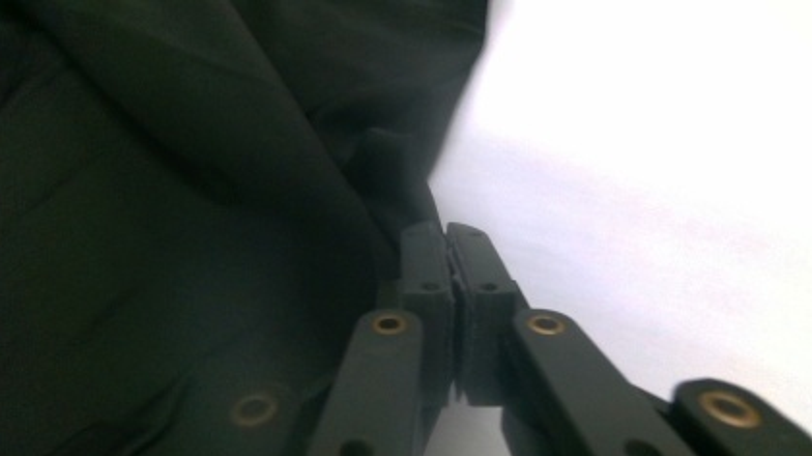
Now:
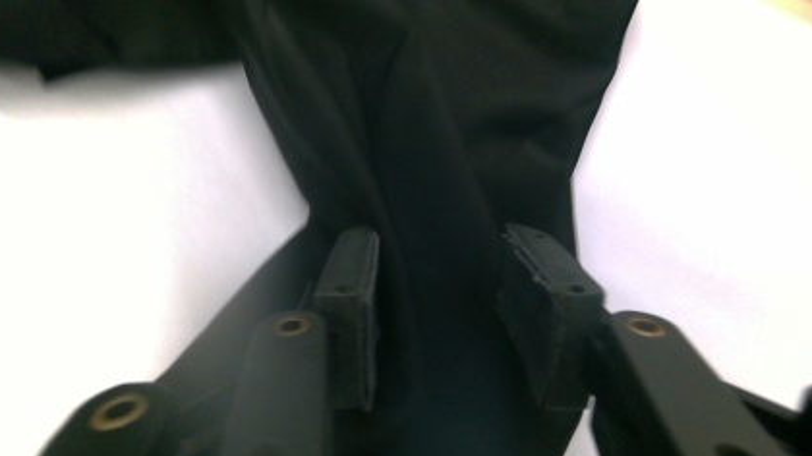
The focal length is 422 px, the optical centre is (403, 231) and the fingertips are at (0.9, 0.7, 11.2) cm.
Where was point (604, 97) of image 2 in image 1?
[475, 65]
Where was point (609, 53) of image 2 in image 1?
[474, 29]
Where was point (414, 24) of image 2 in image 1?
[266, 30]
